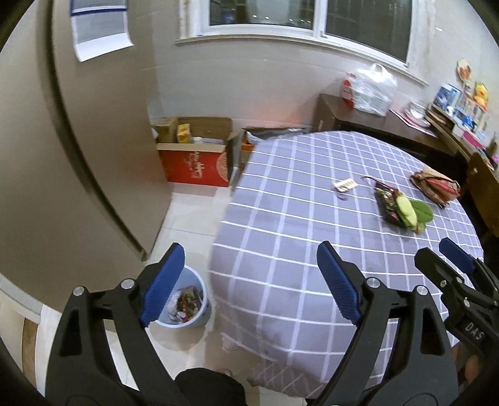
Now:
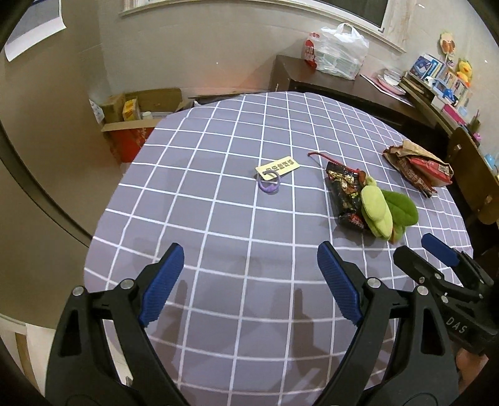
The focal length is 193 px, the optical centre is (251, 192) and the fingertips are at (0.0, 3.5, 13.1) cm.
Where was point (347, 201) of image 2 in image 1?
[388, 206]
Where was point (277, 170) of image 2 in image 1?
[345, 186]
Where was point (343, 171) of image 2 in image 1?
[384, 188]
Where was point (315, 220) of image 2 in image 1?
[371, 217]
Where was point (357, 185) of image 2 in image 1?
[393, 198]
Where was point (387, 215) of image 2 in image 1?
[413, 213]
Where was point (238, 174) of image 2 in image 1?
[323, 187]
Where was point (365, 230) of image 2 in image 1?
[399, 221]
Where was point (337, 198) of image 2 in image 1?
[382, 204]
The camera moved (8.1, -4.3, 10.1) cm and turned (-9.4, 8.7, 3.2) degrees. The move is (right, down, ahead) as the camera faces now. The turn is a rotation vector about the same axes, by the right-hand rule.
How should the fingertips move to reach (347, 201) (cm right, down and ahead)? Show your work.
In image 1: (388, 206)
Lens distortion: noticeable, but triangulation still works here
Without the rotation = (388, 206) rotated by (9.4, -8.7, -3.2) degrees = (348, 168)
Disparity in y = 168 − 201 = -33 px
Pixels from centre = 168 − 192 = -24 px
Depth = (focal length × move down − pixels from centre × move ahead) / disparity = (193 × (-4.3) − (-24) × 10.1) / (-33) = (-829.9 − (-242.4)) / (-33) = -587.5 / (-33) = 17.8 cm
Right of the camera ≈ 9.7 cm
Down from the camera ≈ 0.9 cm
From the fingertips = (right, down, depth) − fingertips = (9.7, 0.9, 17.8) − (0.0, 3.5, 13.1) = (9.7, -2.6, 4.7) cm
Between the fingers? no
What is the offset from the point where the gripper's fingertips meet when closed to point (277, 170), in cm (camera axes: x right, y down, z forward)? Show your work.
In image 1: (345, 186)
Lens distortion: too large to triangulate
Depth by eye ≈ 20.3 cm
Right of the camera = (x − centre x) × depth / focal length = (277 − 251) × 20.3 / 193 = 2.7 cm
Down from the camera = (y − centre y) × depth / focal length = (170 − 192) × 20.3 / 193 = -2.3 cm
From the fingertips = (right, down, depth) − fingertips = (2.7, -2.3, 20.3) − (0.0, 3.5, 13.1) = (2.7, -5.8, 7.2) cm
Between the fingers? no
